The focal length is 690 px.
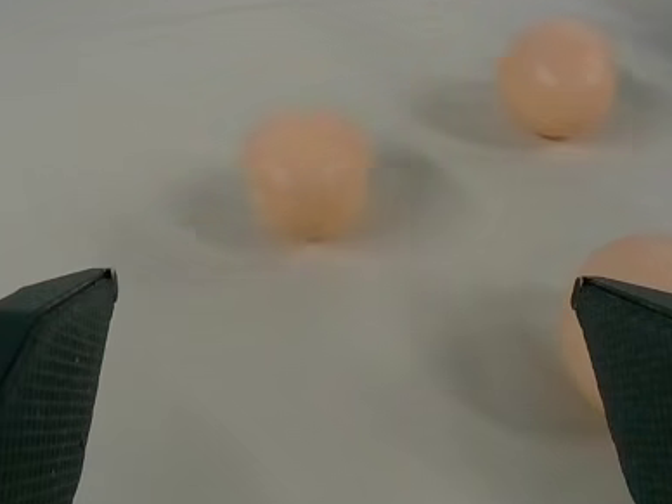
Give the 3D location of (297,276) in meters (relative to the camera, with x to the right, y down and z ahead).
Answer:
(-0.013, 0.008, 0.223)

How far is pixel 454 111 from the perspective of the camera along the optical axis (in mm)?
289

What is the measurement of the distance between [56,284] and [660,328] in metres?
0.076

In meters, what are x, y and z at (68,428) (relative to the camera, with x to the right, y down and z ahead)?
(-0.033, 0.021, 0.081)

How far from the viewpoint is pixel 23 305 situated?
0.078m

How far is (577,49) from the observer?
0.806ft

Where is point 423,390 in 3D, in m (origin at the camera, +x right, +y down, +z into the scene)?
(0.022, 0.036, 0.180)

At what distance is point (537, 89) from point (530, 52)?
0.55 inches

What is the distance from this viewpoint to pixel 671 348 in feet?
0.264

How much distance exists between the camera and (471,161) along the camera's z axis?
26.4cm

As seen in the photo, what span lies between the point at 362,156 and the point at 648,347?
0.143m

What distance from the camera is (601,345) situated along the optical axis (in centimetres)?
9.9

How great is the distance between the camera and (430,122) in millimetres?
285

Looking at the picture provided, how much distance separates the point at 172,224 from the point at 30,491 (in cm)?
18.0

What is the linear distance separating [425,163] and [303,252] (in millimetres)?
65

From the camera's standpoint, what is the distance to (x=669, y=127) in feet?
0.904

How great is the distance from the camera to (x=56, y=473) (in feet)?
0.251
